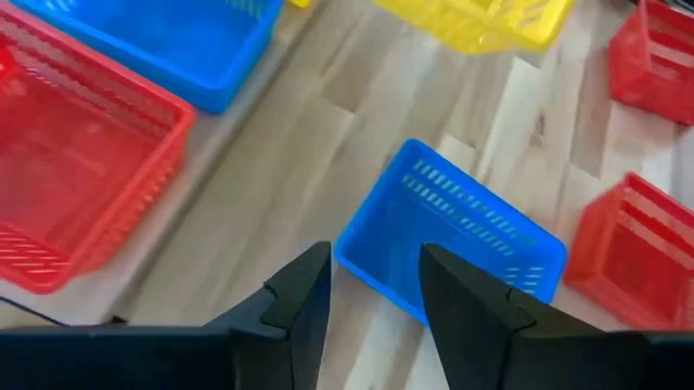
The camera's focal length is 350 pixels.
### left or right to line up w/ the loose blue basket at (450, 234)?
right

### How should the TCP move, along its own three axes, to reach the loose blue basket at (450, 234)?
Right 3.2in / down 3.3in / forward 7.6in

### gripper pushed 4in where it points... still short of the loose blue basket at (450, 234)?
Yes

